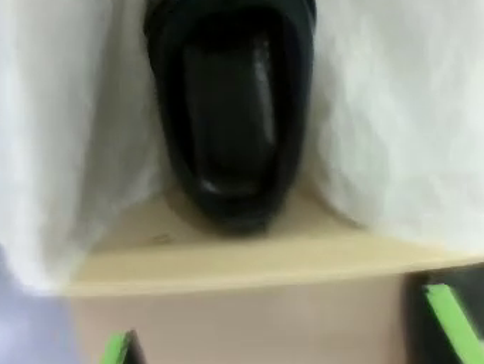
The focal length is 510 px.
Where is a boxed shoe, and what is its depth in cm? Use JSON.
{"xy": [229, 22], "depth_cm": 21.6}
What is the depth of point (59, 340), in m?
1.334
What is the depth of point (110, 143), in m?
0.255
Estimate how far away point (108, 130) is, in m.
0.248
